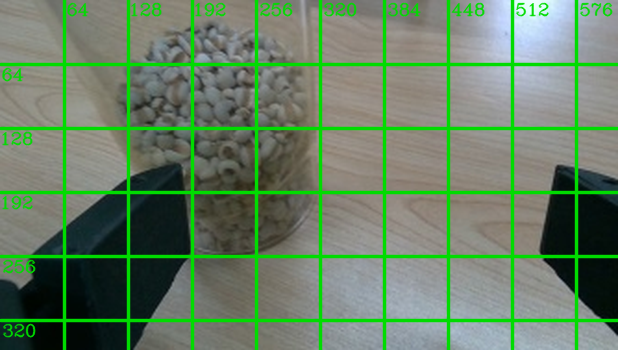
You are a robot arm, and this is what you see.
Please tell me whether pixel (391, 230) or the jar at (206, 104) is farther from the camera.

Pixel (391, 230) is farther.

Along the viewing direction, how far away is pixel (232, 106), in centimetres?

Somewhere near 12.0 centimetres.

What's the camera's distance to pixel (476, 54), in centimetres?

About 22.1 centimetres from the camera.

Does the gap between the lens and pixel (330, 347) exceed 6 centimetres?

yes

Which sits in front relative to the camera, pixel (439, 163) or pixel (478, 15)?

Pixel (439, 163) is nearer the lens.

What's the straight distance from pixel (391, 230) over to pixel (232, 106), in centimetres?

My estimate is 7.6 centimetres.

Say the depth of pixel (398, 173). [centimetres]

Depth: 17.1 centimetres.

